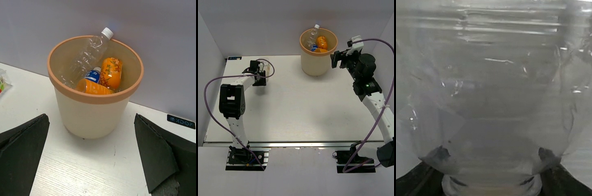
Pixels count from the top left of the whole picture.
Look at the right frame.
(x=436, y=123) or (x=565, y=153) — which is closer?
(x=436, y=123)

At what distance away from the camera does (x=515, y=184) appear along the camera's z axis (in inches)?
4.74

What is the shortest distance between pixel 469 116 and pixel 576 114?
0.061 metres

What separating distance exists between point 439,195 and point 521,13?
87mm

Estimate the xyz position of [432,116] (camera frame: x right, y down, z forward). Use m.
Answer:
(-0.025, 0.008, 0.131)

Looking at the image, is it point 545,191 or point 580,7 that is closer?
point 545,191

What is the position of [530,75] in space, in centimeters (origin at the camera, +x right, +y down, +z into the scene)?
(1.7, -1.0, 14.5)

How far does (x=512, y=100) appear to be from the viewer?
5.38 inches

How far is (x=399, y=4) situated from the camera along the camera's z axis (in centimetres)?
15.0

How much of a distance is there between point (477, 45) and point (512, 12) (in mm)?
22

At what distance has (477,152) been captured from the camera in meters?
0.121

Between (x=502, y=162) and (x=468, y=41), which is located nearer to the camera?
(x=502, y=162)

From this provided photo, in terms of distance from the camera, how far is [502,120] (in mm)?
130

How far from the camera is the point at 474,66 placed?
0.458 feet

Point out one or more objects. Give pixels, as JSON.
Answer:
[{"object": "plain clear bottle", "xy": [491, 47]}]

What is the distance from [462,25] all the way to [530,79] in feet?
0.128

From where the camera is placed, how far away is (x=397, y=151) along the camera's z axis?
6.57 inches

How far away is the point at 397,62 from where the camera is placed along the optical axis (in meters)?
0.149
